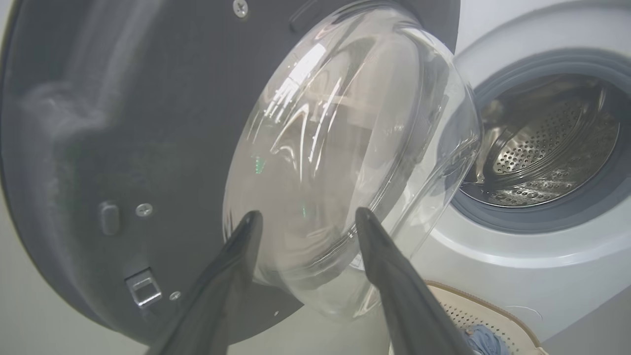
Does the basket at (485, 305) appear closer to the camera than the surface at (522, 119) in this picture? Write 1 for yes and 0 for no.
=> 1
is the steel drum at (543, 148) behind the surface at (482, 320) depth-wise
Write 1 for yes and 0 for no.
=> 1
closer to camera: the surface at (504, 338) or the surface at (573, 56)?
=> The closer one is the surface at (573, 56).
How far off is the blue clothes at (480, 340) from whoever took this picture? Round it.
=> 53 cm or so.
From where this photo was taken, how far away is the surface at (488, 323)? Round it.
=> That's 56 cm.
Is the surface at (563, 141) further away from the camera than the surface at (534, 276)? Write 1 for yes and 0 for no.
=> 1
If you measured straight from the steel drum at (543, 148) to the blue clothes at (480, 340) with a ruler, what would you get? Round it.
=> It's about 55 cm.
